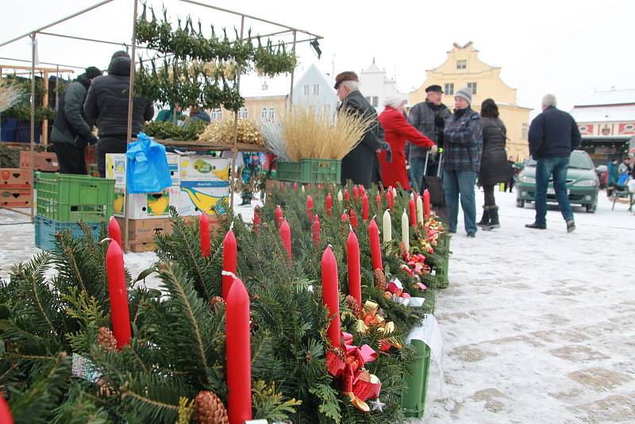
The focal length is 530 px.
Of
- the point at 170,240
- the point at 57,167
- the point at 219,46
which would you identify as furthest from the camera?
the point at 57,167

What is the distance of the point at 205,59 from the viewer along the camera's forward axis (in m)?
5.50

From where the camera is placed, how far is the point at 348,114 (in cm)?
593

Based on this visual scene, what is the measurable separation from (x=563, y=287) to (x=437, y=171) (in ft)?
10.8

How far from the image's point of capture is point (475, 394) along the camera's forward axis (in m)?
2.41

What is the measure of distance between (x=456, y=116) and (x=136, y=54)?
12.7 ft

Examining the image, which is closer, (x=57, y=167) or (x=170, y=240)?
(x=170, y=240)

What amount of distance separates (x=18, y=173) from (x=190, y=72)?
3.89 metres

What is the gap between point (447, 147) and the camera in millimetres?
6867

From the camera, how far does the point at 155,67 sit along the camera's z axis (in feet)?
16.8

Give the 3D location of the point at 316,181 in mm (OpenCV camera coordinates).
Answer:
(-12, -318, 5523)

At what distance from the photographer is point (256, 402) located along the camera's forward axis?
0.92m

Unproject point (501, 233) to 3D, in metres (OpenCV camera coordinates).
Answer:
(2.67, 0.31, 7.72)

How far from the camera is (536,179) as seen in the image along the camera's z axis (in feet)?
26.3

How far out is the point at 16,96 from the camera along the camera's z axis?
26.6 feet

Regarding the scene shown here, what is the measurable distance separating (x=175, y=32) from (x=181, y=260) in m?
4.19

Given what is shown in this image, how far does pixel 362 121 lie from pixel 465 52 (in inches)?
1930

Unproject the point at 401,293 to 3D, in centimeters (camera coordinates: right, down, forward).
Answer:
(31, 30, 199)

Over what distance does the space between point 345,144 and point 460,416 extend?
3.85 m

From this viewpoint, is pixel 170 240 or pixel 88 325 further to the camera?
pixel 170 240

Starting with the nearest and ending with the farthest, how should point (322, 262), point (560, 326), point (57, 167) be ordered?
point (322, 262) < point (560, 326) < point (57, 167)

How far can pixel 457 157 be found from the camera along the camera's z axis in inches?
266
